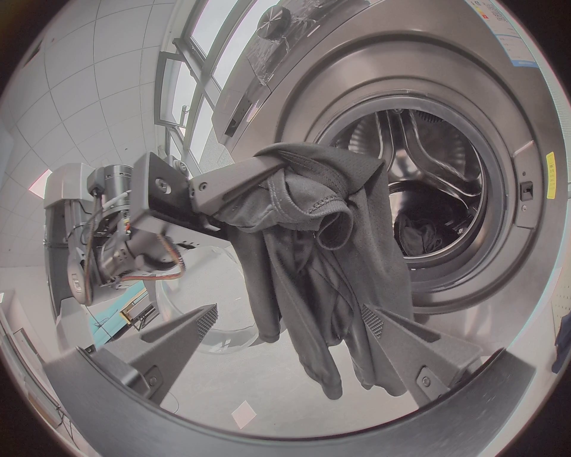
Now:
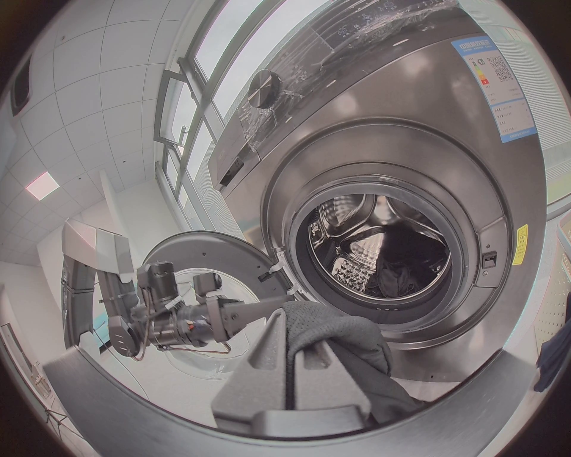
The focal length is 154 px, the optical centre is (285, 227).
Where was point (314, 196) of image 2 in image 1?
[334, 120]
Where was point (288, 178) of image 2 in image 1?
[303, 108]
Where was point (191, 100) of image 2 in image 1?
[190, 78]
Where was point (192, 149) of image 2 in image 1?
[194, 128]
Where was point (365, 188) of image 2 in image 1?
[393, 102]
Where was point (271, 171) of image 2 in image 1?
[283, 101]
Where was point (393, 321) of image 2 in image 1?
[423, 278]
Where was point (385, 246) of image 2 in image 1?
[404, 208]
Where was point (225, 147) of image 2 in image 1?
[231, 91]
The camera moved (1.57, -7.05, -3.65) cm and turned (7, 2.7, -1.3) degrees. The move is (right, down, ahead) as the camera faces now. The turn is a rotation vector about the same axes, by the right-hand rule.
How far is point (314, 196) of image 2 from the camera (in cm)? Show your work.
Same point in image 1: (334, 120)
Lens distortion: too large to triangulate
Depth ≈ 23.2 cm
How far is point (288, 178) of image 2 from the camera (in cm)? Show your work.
Same point in image 1: (303, 108)
Lens distortion: too large to triangulate
Depth ≈ 25.4 cm
